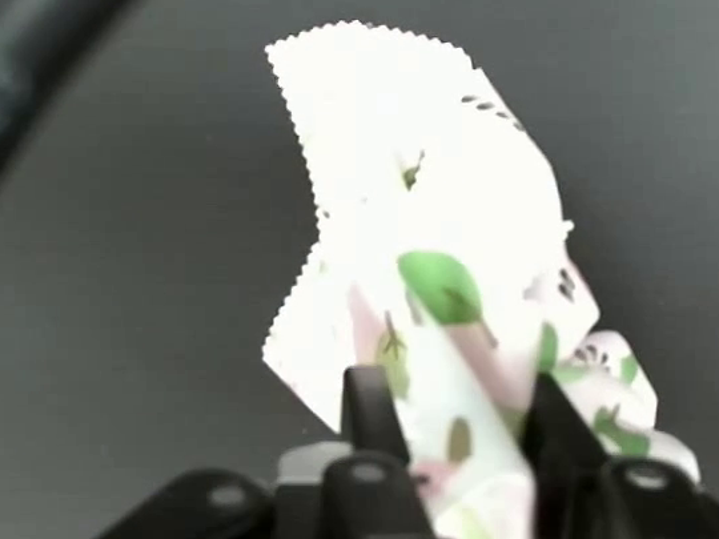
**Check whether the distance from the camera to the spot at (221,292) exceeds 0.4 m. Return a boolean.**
false

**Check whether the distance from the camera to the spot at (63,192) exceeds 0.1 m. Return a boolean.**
true

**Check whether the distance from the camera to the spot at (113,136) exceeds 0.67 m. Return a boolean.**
false

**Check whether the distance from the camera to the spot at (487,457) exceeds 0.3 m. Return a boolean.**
false

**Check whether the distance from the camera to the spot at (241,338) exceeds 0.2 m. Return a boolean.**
true

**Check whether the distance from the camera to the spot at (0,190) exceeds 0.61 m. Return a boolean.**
false

